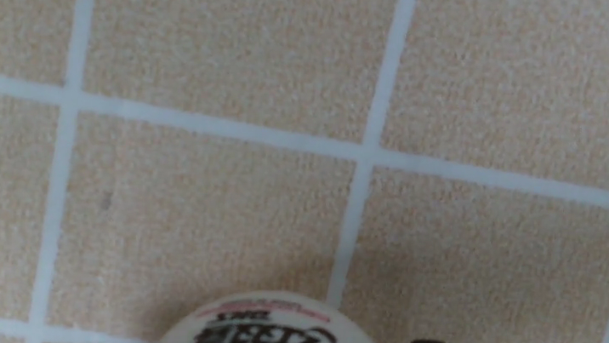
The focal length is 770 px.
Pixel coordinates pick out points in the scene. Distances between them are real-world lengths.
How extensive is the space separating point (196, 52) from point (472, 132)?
0.046 metres

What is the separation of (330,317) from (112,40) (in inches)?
2.09

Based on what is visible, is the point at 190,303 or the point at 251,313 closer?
the point at 251,313

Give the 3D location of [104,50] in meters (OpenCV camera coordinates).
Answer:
(-0.031, -0.019, 0.117)

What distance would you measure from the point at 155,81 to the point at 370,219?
0.136 feet

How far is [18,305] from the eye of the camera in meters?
0.123

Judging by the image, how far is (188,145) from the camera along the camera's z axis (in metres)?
0.122

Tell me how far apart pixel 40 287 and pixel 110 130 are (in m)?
0.029

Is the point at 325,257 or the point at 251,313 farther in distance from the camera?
the point at 325,257

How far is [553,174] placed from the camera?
0.130 meters

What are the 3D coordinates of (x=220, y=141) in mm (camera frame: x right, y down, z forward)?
(-13, -5, 122)

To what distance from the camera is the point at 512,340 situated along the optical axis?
0.135 meters

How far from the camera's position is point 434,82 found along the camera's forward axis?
0.125 metres

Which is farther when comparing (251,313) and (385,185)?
(385,185)

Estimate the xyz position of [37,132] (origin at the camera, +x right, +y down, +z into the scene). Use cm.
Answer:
(-4.2, -0.6, 11.8)

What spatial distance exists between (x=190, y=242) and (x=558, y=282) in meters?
0.062

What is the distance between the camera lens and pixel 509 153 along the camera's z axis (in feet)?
0.422

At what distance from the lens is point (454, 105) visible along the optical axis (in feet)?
0.413

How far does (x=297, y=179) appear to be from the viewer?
125 millimetres

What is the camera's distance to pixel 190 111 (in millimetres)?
121
